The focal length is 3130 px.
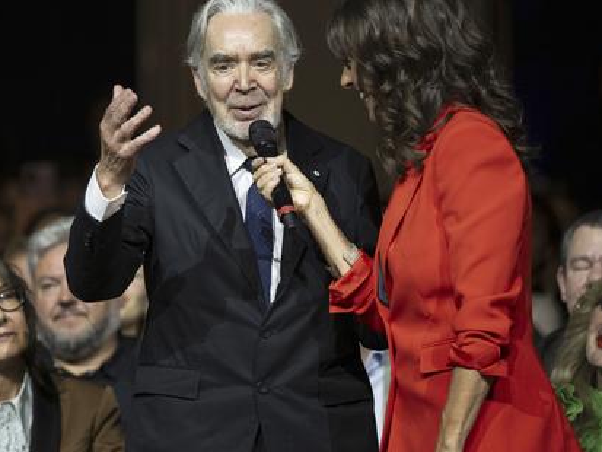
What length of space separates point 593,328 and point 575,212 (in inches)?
228

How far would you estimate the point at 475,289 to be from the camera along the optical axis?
18.8ft

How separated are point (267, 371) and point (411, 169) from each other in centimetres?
67

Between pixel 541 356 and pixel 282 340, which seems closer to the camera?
pixel 282 340

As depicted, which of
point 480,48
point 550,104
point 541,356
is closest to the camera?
point 480,48

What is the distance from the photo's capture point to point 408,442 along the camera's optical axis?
611 cm

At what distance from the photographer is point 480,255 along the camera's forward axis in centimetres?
574

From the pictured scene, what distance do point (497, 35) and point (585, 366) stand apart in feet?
13.3

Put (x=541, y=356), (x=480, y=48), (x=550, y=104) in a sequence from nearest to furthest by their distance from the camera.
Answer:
(x=480, y=48) < (x=541, y=356) < (x=550, y=104)

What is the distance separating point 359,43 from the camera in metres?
6.14

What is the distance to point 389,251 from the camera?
6117 mm

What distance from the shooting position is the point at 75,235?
6499 mm

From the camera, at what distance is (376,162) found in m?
11.5

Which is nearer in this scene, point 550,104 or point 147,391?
point 147,391

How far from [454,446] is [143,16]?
22.8 feet

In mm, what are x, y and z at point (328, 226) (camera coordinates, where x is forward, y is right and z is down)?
(6417, 57, 1)

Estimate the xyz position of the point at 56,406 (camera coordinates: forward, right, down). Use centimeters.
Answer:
(844, -66, 49)

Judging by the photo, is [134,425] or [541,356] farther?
[541,356]

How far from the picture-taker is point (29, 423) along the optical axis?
27.8 feet

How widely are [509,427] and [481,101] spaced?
0.67 metres

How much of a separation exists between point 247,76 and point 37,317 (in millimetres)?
2492

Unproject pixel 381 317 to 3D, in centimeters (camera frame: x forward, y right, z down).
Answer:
(629, 16, 18)

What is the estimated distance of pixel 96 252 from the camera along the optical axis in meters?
6.46
